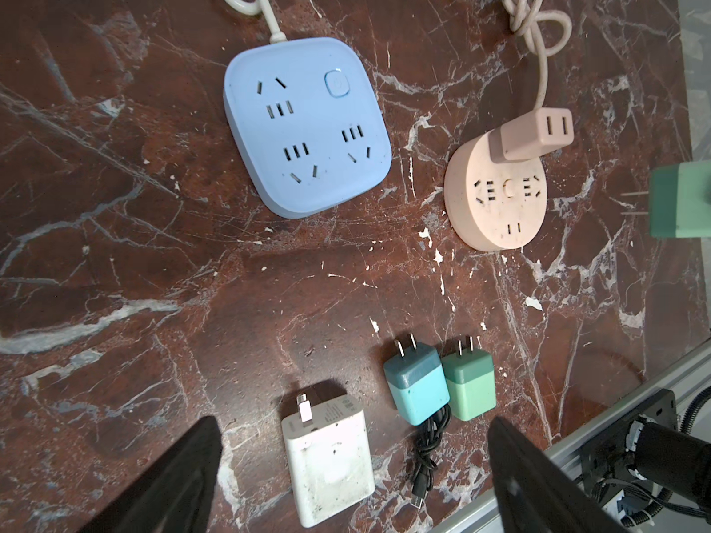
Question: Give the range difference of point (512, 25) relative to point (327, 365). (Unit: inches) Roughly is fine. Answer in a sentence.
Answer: The depth offset of point (512, 25) relative to point (327, 365) is 3 in.

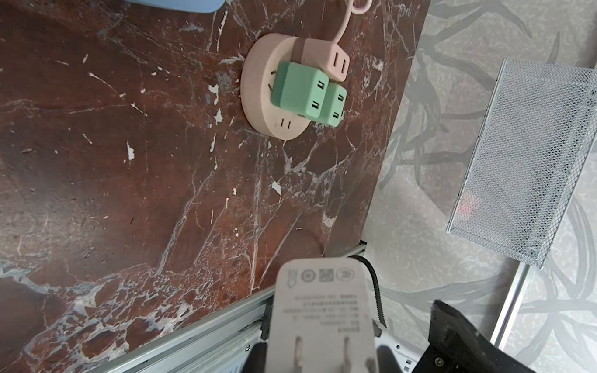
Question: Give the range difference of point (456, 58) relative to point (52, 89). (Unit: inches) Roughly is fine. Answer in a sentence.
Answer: The depth offset of point (456, 58) relative to point (52, 89) is 19 in.

